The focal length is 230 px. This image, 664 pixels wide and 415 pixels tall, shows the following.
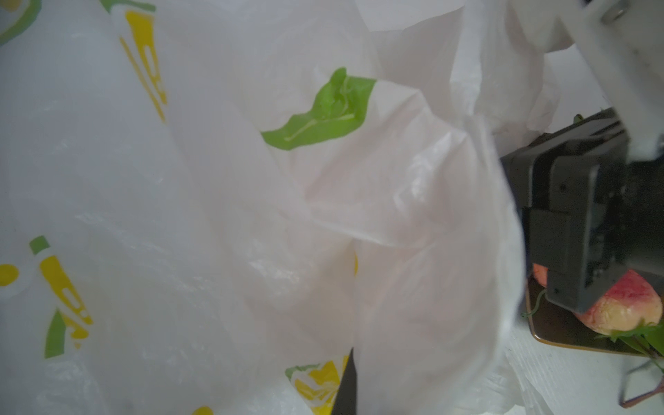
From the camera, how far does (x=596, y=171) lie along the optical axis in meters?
0.087

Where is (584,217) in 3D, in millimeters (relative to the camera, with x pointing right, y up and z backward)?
(93, 2, -92)

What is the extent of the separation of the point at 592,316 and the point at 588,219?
0.175 metres

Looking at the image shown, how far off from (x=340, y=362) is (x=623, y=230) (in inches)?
7.94

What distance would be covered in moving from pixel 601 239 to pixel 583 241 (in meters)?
0.010

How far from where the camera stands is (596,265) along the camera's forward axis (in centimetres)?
9.8

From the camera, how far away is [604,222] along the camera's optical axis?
0.308 ft

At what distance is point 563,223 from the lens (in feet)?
0.322

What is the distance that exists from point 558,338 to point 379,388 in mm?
236

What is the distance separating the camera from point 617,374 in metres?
0.219

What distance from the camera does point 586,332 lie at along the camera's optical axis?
21.3 cm

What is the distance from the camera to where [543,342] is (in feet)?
0.691

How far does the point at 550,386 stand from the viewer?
0.213m

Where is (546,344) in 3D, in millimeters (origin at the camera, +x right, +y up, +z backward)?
(190, -112, -222)

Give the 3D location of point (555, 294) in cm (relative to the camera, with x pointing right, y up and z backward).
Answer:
(9.5, -3.2, -10.7)

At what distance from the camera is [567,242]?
0.098 meters

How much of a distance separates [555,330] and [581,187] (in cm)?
19.1

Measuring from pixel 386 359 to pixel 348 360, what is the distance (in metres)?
0.022
